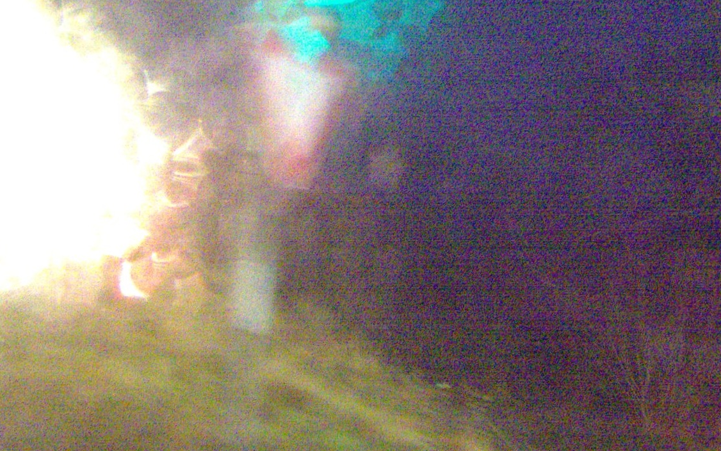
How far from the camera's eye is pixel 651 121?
31445 millimetres

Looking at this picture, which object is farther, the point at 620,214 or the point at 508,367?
the point at 620,214

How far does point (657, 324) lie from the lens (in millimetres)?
19426

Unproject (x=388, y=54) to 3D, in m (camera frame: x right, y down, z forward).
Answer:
(0.16, -0.94, 3.63)

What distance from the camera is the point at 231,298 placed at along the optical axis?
9.14m

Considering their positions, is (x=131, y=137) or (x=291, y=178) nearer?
(x=291, y=178)

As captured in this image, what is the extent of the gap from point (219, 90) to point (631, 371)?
1984cm

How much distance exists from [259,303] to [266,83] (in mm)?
6267

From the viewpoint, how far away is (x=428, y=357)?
76.1 feet

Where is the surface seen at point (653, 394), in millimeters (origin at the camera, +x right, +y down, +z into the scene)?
(9411, 5205, 20274)

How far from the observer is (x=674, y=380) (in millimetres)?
19324

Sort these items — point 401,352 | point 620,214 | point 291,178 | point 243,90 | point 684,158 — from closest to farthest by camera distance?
point 243,90 → point 291,178 → point 401,352 → point 684,158 → point 620,214

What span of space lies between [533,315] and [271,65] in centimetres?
2455

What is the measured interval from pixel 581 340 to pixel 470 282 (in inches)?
198

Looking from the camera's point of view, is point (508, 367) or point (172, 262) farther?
point (508, 367)

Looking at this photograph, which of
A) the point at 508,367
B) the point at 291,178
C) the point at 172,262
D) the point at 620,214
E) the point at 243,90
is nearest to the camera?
the point at 243,90

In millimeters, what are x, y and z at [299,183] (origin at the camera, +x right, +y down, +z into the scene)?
(-322, -215, 3342)

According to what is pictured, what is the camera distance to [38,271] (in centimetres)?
927

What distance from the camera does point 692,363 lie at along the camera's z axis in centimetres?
2001

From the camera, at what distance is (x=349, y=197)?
3.43 m

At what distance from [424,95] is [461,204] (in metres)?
31.9

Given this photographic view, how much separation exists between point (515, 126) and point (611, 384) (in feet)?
62.8

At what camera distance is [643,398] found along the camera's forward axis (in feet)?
63.9
